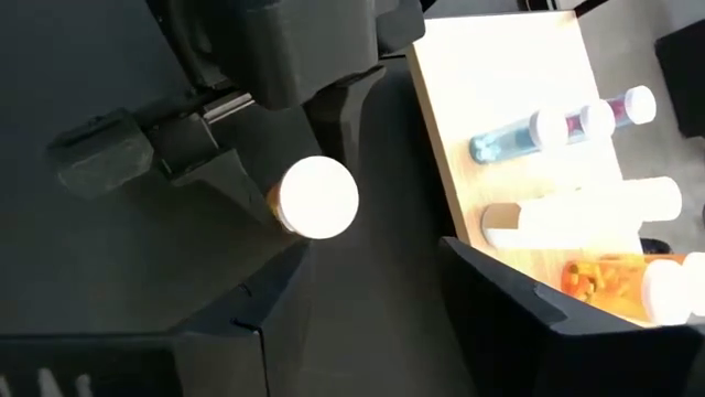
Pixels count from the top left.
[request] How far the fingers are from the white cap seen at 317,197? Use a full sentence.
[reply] The gap from the gripper tips to the white cap seen at 317,197 is around 90 mm.
